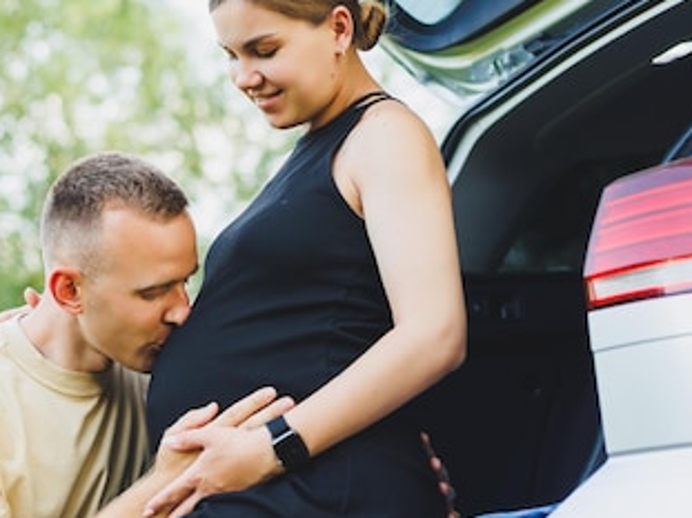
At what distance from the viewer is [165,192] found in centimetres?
238

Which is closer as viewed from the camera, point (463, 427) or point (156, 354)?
point (156, 354)

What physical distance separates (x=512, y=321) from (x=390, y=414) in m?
0.96

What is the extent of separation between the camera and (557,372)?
10.3 feet

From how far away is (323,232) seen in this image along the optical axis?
2.11 meters

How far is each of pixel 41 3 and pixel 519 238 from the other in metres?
9.76

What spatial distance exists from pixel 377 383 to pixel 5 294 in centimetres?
915

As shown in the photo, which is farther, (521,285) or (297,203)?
(521,285)

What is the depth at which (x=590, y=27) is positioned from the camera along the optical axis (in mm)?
2741

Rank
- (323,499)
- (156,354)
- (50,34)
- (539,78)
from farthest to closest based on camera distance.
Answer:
(50,34)
(539,78)
(156,354)
(323,499)

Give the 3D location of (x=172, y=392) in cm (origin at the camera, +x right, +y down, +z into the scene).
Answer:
(-25, 19, 221)

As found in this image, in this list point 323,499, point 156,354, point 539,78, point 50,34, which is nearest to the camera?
point 323,499

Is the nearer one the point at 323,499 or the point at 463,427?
the point at 323,499

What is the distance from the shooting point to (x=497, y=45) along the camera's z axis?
308cm

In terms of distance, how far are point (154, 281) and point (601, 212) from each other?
82 cm

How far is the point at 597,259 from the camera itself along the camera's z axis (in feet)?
5.62

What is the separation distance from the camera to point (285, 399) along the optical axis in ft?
6.68

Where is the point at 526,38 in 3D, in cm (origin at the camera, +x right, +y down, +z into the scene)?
(36, -43, 302)

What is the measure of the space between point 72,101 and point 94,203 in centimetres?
1056

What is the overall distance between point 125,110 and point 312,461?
11107mm

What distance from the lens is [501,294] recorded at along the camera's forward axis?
2.99 metres

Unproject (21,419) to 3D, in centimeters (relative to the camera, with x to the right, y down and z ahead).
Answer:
(-51, 25, 238)

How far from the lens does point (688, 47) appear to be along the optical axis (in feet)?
9.56
